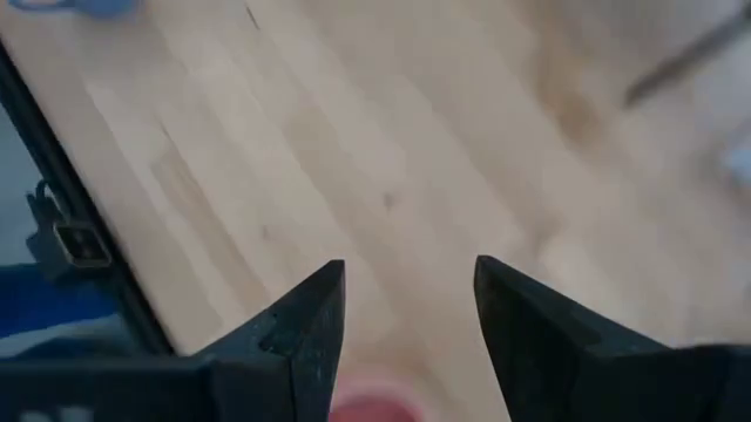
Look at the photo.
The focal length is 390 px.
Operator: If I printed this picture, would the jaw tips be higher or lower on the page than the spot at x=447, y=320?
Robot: higher
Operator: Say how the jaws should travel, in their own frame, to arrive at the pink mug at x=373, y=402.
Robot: left: 1.2 cm / down: 22.1 cm / forward: 16.1 cm
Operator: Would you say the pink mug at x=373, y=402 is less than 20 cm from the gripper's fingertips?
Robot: no
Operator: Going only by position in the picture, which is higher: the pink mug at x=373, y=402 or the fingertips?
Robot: the fingertips
